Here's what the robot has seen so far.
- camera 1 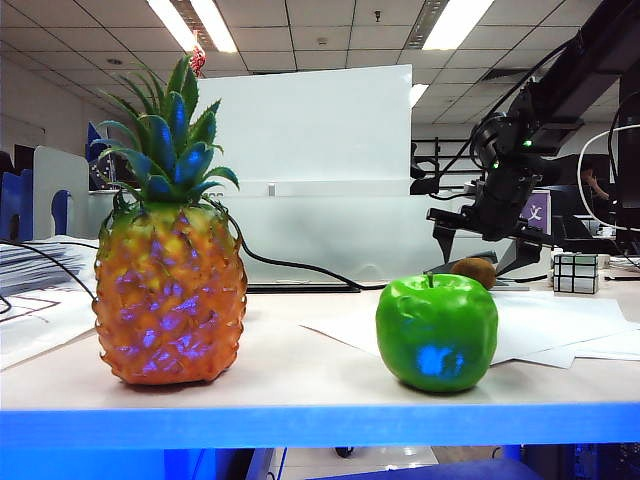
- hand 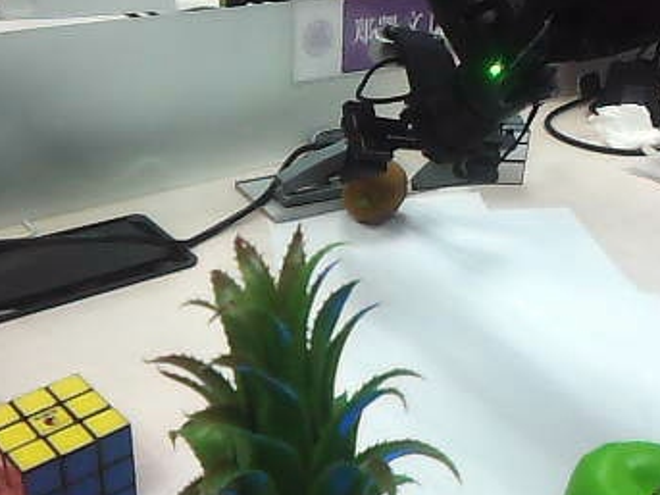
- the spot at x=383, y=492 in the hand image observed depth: 10.1 in
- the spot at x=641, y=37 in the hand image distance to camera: 20.7 in
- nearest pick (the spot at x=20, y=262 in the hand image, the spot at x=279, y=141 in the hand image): the spot at x=20, y=262 in the hand image
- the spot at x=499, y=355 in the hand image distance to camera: 24.0 in
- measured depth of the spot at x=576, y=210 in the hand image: 32.5 in
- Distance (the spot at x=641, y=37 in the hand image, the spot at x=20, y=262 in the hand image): 19.2 in
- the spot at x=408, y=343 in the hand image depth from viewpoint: 24.4 in
